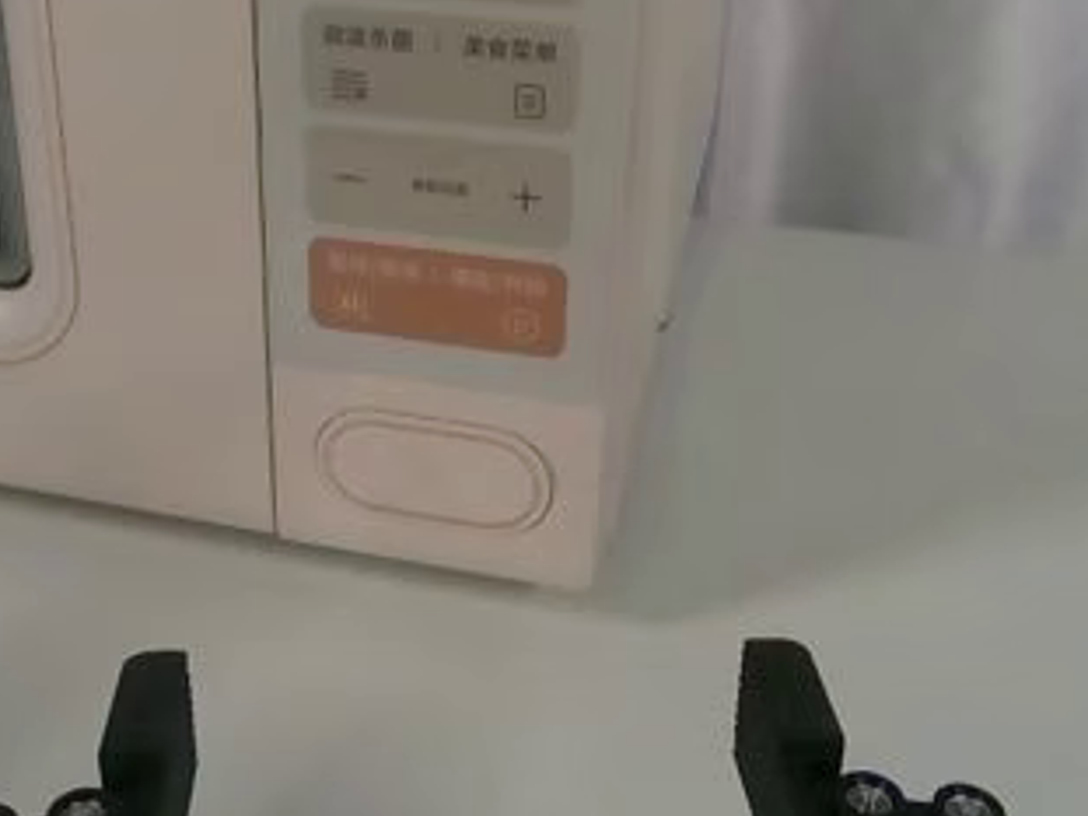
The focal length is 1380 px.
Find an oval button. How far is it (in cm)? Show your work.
Location: (439, 471)
Endpoints: (315, 450), (550, 489)
Apparent size = √((550 − 315)² + (489 − 450)²) = 238 px
Real size ≈ 5.7 cm
Depth = focal length × real size ÷ apparent size = 1380 × 5.7 ÷ 238 = 33.1 cm
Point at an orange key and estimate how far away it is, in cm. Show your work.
Location: (439, 299)
Endpoints: (309, 278), (565, 314)
Apparent size = √((565 − 309)² + (314 − 278)²) = 259 px
Real size ≈ 5.8 cm
Depth = focal length × real size ÷ apparent size = 1380 × 5.8 ÷ 259 = 30.9 cm
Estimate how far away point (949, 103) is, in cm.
60.0
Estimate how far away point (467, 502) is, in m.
0.33
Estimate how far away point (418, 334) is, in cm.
31.2
